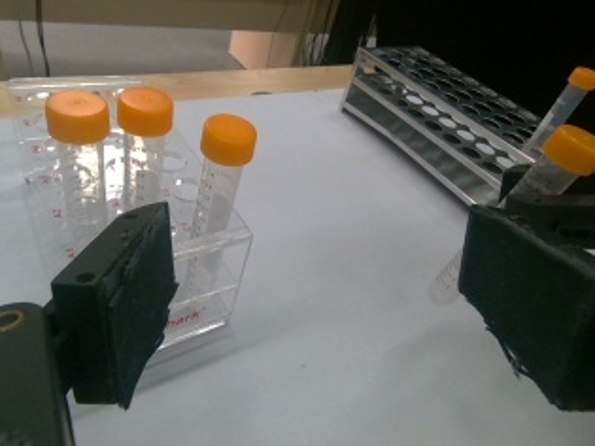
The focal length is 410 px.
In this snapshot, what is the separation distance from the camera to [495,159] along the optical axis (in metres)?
0.38

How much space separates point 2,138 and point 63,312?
0.30 m

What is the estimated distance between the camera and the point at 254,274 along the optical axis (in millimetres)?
262

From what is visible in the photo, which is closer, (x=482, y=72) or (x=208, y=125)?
(x=208, y=125)

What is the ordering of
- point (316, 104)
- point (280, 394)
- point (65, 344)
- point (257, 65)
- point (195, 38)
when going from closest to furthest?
1. point (65, 344)
2. point (280, 394)
3. point (316, 104)
4. point (257, 65)
5. point (195, 38)

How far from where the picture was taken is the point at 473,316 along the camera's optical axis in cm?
28.9

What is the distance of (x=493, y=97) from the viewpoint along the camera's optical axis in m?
0.42

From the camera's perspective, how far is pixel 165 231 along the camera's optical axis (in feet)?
0.30

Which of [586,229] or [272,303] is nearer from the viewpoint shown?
[586,229]

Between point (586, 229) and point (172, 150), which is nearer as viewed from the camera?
point (586, 229)

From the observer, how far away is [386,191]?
376mm

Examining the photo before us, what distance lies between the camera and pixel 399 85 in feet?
1.47

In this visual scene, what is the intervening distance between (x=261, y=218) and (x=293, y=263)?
0.152 feet

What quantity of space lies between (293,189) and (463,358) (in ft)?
0.57

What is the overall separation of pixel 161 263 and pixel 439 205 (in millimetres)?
336

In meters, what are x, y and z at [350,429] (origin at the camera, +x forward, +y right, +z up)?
(0.206, 0.026, -0.104)

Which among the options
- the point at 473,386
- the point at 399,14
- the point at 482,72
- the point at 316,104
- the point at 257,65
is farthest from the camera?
the point at 257,65

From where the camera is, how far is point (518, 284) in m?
0.08

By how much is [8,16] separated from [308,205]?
135.6 cm

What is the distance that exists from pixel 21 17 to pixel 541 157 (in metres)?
1.49

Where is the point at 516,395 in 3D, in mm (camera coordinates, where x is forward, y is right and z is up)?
(250, 130, -103)

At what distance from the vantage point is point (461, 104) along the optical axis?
37.9cm

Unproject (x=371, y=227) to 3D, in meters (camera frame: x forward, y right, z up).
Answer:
(0.331, 0.058, -0.004)
